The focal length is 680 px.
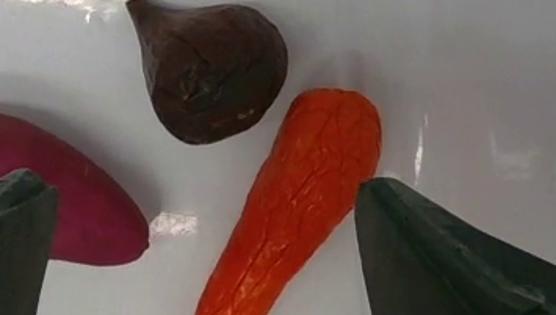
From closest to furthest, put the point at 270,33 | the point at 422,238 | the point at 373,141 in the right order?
1. the point at 422,238
2. the point at 270,33
3. the point at 373,141

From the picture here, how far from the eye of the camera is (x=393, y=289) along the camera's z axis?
0.12 meters

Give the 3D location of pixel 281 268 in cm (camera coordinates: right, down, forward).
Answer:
(0.0, 4.0, 25.2)

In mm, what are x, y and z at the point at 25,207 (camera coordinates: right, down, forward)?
(-47, 9, 122)

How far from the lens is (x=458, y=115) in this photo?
265mm

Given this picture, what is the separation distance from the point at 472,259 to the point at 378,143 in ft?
0.50

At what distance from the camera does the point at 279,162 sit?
242 millimetres

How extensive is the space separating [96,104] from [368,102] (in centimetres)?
10.3

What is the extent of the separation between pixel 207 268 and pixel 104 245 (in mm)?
50

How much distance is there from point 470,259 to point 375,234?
1.63 inches

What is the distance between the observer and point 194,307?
0.928ft

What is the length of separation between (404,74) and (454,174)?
4.5 centimetres

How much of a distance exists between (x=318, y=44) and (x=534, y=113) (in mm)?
87

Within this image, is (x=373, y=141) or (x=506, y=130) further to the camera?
(x=506, y=130)

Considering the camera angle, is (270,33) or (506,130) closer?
(270,33)

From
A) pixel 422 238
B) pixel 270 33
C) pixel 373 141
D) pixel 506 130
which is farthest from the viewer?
pixel 506 130

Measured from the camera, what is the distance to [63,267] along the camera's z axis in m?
0.28

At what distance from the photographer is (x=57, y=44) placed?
24.9 centimetres

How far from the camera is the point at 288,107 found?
26.0 cm

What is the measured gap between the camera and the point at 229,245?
0.26 meters

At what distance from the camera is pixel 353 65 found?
0.845 ft

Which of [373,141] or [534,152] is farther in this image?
[534,152]

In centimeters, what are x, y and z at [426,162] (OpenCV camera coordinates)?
(5.7, 0.1, 26.9)
